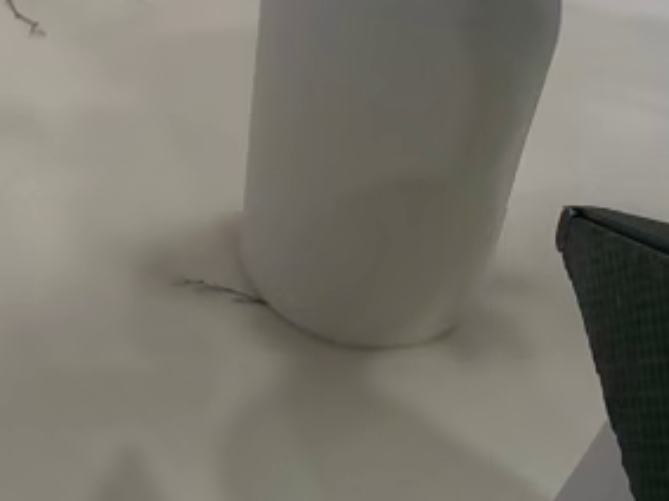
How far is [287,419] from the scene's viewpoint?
24.8cm

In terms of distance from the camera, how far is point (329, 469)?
0.779ft

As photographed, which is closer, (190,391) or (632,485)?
(632,485)

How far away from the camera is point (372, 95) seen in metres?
0.212

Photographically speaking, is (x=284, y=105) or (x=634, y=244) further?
(x=284, y=105)

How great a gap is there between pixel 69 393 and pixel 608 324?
0.175 metres

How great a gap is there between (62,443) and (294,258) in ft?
0.249

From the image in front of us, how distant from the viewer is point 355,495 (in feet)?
0.762

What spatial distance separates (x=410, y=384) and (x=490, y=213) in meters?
0.051

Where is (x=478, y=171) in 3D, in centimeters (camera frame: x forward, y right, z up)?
(23.1, 3.4, 1.9)

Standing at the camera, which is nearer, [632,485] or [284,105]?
[632,485]

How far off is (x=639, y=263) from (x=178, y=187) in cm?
23.3

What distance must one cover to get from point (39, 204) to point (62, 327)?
0.189ft

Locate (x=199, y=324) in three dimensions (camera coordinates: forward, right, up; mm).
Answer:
(269, -39, -21)

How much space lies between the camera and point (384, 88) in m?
0.211

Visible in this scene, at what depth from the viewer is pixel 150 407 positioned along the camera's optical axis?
0.803 feet

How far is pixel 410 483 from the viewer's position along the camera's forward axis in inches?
9.33

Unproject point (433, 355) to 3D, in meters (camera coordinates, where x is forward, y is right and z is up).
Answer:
(0.267, 0.026, -0.029)

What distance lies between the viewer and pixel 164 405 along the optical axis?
0.808ft

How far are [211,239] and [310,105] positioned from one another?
88mm

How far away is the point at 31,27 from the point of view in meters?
0.393
